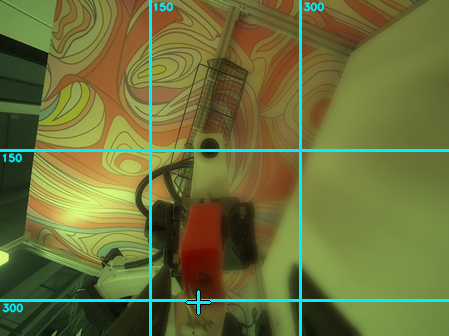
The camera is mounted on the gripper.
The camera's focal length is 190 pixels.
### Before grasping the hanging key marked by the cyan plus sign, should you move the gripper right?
No

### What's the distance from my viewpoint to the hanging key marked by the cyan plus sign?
Looks like 3 inches.

